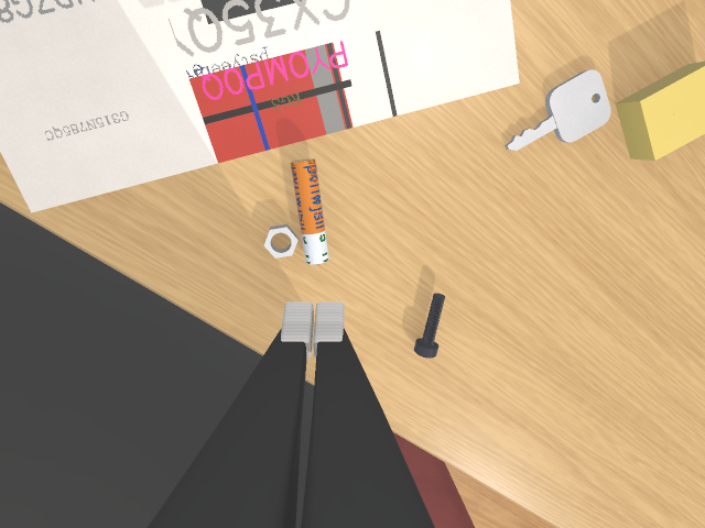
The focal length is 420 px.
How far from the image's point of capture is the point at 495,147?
0.622 feet

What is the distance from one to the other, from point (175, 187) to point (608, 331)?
227 millimetres

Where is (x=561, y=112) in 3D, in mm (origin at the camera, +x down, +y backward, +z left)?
(-66, -185, -91)

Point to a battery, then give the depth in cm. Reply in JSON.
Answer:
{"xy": [310, 210], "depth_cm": 17.6}

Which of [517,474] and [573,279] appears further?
[517,474]

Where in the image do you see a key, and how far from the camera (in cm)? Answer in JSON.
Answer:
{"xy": [570, 110], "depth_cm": 18.6}

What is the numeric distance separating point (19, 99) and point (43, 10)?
3.3 cm

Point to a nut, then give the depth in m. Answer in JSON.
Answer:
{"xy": [281, 251], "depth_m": 0.186}

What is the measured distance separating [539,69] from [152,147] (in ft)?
0.542

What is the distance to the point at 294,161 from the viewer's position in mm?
176

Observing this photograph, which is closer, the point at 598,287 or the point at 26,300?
the point at 598,287

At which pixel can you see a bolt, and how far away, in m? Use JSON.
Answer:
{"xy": [427, 341], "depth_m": 0.204}

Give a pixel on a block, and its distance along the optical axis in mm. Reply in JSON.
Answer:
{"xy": [664, 113], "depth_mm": 181}

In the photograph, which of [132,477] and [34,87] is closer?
[34,87]

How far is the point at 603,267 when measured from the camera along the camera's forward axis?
0.215 metres

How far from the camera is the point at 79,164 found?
168 millimetres

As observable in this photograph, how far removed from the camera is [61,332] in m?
0.624

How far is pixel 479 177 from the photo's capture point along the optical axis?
19.3 cm

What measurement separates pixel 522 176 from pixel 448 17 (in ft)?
0.247

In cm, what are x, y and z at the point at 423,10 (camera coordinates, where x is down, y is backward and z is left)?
(-10.1, -16.9, -2.8)

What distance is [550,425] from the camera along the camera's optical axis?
241 millimetres

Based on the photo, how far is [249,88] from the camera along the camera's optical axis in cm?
16.9
